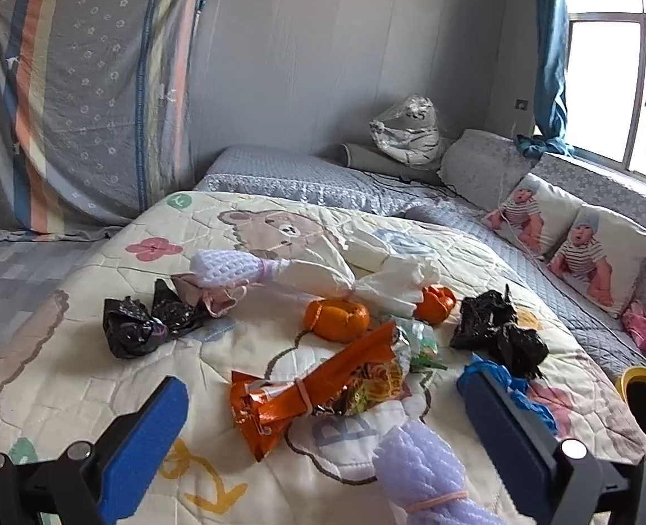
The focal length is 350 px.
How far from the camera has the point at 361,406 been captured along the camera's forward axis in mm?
252

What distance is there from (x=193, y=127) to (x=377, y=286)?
7.315 feet

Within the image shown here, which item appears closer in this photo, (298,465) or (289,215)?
(298,465)

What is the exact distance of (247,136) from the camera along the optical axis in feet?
7.441

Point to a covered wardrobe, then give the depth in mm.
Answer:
(90, 95), 1441 mm

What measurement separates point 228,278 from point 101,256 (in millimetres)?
227

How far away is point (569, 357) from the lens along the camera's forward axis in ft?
1.171

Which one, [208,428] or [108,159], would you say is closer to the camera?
[208,428]

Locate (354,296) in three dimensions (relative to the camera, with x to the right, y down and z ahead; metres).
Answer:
(0.035, 0.038, 0.385)

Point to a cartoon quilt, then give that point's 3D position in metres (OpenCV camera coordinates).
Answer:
(61, 388), at (-0.217, 0.100, 0.210)

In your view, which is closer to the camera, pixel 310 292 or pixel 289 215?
pixel 310 292

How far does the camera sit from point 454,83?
91.97 inches

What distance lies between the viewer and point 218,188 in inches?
56.44

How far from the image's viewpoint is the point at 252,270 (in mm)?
368

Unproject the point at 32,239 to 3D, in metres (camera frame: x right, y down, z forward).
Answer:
(-1.795, -0.173, 1.567)

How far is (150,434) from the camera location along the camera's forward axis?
82mm

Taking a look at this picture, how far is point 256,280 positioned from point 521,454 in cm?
33.4

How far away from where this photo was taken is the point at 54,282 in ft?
4.099

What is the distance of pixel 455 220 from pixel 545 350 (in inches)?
47.91

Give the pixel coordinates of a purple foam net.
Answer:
[443,499]

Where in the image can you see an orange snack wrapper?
(314, 393)
